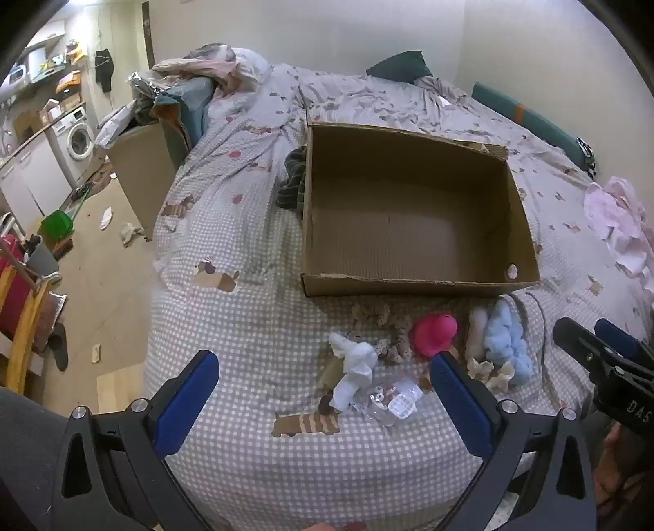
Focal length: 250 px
Depth reading at the spot located at x=433, y=333, in centimeters? -> 23.9
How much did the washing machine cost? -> The photo can't tell.
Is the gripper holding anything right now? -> No, the visible jaws are open with nothing between them.
What depth does the camera see the point at x=422, y=125 at, in centimeters? -> 73.5
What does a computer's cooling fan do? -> It moves air to carry heat away from parts like the processor.
Say which is nearer to the lens: the point at x=506, y=242 or the point at x=263, y=127. -> point at x=506, y=242
What's the depth of the spot located at x=507, y=339 in this frame, in centimeters? -> 20.6
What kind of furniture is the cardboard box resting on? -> A bed
